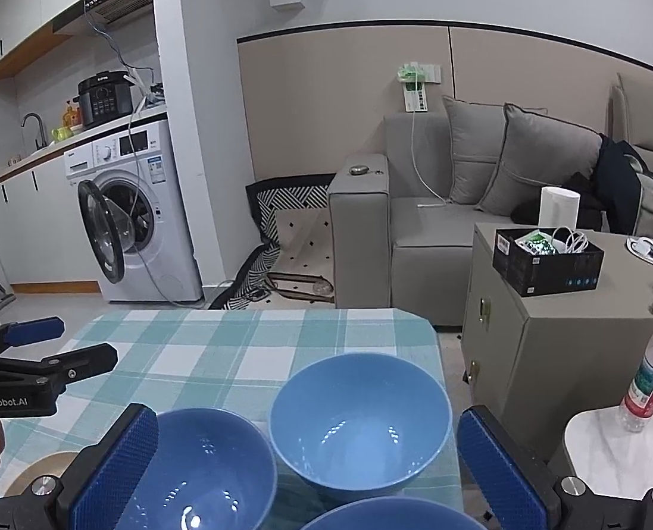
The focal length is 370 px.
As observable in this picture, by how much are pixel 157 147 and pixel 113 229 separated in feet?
1.23

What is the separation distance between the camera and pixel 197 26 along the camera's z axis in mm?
1218

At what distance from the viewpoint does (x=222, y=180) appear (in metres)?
1.54

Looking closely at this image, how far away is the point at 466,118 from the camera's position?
4.394 ft

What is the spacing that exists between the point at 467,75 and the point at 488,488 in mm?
1841

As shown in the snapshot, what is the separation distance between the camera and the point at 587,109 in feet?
4.62

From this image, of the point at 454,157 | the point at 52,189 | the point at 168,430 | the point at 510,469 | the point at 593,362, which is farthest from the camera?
the point at 52,189

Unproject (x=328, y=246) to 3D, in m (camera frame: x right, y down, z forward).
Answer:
(0.014, -0.100, 1.992)

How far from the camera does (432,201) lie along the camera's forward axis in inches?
59.31

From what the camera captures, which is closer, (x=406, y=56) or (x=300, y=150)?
(x=406, y=56)

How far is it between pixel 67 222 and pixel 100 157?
1.925 feet

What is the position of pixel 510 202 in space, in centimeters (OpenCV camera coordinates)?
(69.0, -24.9, 124.1)

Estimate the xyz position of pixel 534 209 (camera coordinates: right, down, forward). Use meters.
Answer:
(0.764, -0.222, 1.179)

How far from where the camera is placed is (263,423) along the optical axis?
0.41m

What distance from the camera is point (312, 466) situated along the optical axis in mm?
318

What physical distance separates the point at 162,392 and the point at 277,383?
171 millimetres

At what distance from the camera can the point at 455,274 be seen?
1102 millimetres

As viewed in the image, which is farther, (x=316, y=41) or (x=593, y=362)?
(x=316, y=41)

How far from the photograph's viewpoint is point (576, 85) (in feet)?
4.51

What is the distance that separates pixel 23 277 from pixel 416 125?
264.1 centimetres

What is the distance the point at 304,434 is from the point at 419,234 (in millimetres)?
953

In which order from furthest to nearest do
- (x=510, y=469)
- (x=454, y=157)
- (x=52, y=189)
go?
1. (x=52, y=189)
2. (x=454, y=157)
3. (x=510, y=469)

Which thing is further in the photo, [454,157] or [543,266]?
[454,157]
